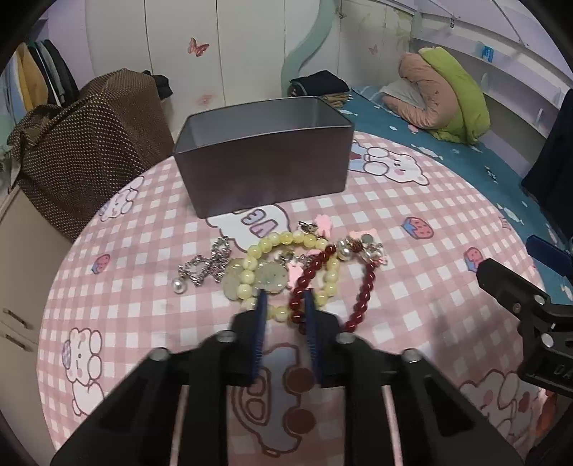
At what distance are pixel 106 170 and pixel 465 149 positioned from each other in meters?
1.656

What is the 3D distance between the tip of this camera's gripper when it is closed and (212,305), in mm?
52

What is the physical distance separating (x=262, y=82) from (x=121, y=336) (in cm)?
146.3

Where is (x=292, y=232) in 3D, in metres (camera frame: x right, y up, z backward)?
(0.004, 0.006, -0.176)

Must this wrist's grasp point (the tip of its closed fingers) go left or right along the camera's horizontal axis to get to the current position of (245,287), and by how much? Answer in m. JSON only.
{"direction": "left", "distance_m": 0.026}

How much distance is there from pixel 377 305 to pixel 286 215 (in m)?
0.102

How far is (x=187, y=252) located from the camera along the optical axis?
0.165 m

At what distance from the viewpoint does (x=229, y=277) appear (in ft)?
0.481

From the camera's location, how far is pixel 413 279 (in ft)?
0.473

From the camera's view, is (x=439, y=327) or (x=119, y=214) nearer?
(x=439, y=327)

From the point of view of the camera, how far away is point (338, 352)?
0.073 metres

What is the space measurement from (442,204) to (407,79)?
1381mm

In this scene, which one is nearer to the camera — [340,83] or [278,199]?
[278,199]

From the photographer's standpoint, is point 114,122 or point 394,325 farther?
point 114,122

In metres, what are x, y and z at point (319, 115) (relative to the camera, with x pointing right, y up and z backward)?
(0.034, 0.136, -0.214)

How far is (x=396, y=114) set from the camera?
3.650 ft

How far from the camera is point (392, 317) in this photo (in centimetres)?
12.8

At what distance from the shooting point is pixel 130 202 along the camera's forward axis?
8.33 inches

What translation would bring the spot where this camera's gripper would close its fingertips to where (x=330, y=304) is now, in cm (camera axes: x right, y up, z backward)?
(2.7, -0.7, -0.7)

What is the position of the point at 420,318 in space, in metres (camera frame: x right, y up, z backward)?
(0.090, -0.053, -0.125)

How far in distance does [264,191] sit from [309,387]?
150 millimetres

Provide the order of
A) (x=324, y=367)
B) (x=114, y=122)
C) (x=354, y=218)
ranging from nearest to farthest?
(x=324, y=367), (x=354, y=218), (x=114, y=122)

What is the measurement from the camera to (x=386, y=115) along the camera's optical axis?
109.2 centimetres

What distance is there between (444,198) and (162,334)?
0.966 feet

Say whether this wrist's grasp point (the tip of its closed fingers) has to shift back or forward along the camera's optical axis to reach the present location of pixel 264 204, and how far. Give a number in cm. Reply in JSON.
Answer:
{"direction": "forward", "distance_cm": 6.3}

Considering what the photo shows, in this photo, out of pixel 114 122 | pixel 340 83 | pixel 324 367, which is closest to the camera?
pixel 324 367

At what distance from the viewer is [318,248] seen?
0.161 m
